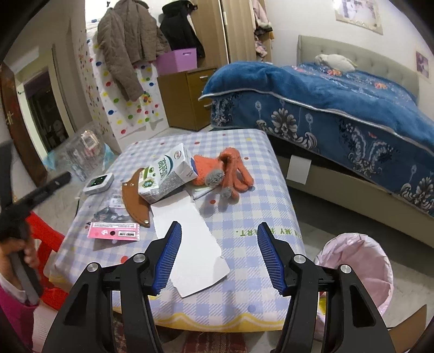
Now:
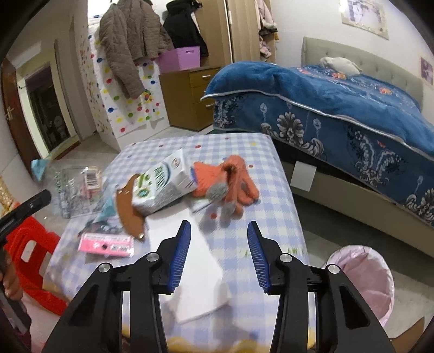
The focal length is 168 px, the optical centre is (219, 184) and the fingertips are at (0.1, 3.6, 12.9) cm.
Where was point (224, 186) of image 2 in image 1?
[220, 172]
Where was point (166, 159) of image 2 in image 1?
[168, 153]
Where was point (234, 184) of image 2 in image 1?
[229, 172]
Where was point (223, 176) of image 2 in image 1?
[219, 165]
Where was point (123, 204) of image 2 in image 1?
[129, 195]
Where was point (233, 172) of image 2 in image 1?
[229, 162]
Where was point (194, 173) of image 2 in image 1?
[194, 164]
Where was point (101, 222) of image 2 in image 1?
[108, 212]
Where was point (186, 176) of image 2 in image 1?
[187, 165]
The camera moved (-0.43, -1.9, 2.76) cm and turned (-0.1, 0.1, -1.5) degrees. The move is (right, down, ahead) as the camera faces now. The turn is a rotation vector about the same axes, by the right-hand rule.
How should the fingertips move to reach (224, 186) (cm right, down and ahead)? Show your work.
Same point in image 1: (220, 172)
Lens distortion: small
With the camera's turn undone = (220, 172) rotated by (0.1, -0.1, 1.5) degrees = (220, 172)
Shift in y = 172 − 186 = -14 px
Pixels from centre = 172 − 184 = -12 px
Depth = (focal length × move down − pixels from centre × move ahead) / shift = (168 × (-1.9) − (-12) × 2.76) / (-14) = (-319.2 − (-33.12)) / (-14) = -286.08 / (-14) = 20.4 cm
Right of the camera = (x − centre x) × depth / focal length = (224 − 219) × 20.4 / 168 = 0.6 cm
Down from the camera = (y − centre y) × depth / focal length = (186 − 184) × 20.4 / 168 = 0.2 cm
Offset = (right, down, depth) − fingertips = (0.6, 0.2, 20.4) − (0.1, 3.6, 12.9) = (0.5, -3.4, 7.5) cm
Between the fingers? no
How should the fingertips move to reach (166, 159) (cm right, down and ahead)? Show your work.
Same point in image 1: (168, 153)
Lens distortion: small
With the camera's turn undone = (168, 153) rotated by (0.1, -0.1, 1.5) degrees = (168, 151)
Shift in y = 151 − 159 = -8 px, too small to triangulate
Depth ≈ 26.5 cm
Right of the camera ≈ -8.8 cm
Down from the camera ≈ -4.1 cm
Offset = (right, down, depth) − fingertips = (-8.8, -4.1, 26.5) − (0.1, 3.6, 12.9) = (-8.9, -7.7, 13.6) cm
Between the fingers? no
